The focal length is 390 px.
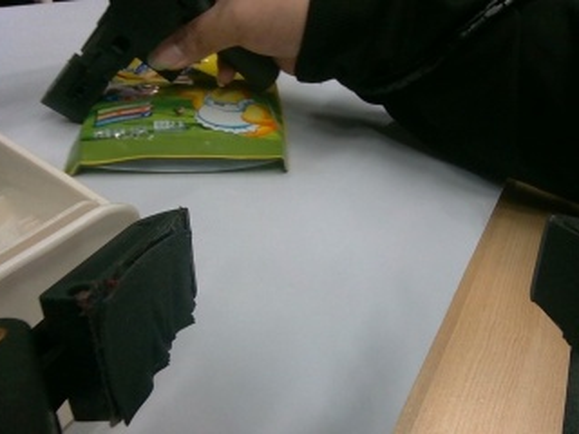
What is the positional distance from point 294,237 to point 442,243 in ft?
0.315

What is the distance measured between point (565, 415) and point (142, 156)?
0.904ft

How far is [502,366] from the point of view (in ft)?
0.651

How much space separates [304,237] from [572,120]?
0.606ft

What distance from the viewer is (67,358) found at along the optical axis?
0.064 m

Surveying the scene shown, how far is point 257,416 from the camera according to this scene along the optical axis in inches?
6.01

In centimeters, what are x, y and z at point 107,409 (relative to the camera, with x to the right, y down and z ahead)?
(-2.9, 3.1, 6.6)

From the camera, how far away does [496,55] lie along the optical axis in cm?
22.9

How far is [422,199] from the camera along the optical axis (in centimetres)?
27.3

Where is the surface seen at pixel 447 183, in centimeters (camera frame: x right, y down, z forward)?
(12.3, -2.6, 29.3)

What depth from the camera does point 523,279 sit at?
25.2 centimetres

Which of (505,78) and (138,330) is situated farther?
(505,78)

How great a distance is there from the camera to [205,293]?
7.55 inches

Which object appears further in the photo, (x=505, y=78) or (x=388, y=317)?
(x=505, y=78)

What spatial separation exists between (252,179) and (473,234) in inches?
6.00

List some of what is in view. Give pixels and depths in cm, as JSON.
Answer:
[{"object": "green packet", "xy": [189, 127], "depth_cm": 26.1}]

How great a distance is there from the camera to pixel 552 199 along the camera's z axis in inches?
13.00

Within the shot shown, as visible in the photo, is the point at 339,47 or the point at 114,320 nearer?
the point at 114,320
